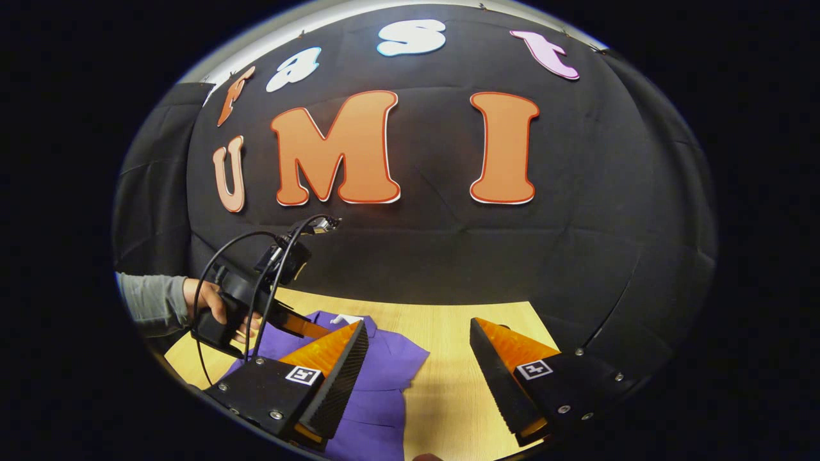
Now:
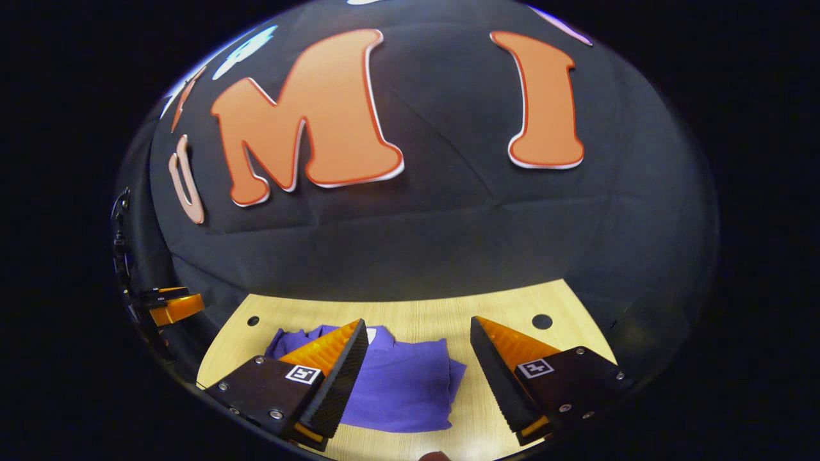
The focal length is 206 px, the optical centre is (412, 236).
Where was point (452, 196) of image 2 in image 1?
[430, 220]
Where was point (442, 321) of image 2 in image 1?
[419, 323]
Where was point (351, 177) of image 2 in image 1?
[366, 199]
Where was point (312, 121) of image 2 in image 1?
[347, 157]
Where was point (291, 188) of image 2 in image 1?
[325, 199]
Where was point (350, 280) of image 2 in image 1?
[350, 276]
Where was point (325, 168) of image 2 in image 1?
[351, 190]
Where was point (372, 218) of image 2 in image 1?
[375, 229]
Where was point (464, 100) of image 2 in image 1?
[442, 155]
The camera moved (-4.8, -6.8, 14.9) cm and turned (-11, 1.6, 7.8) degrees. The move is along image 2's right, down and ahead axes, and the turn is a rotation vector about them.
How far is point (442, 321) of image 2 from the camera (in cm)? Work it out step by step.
Match in image 1: (419, 323)
Lens distortion: too large to triangulate
Depth ~ 45.4 cm
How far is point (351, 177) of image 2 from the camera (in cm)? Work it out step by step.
Match in image 1: (366, 199)
Lens distortion: too large to triangulate
Depth ~ 28.8 cm
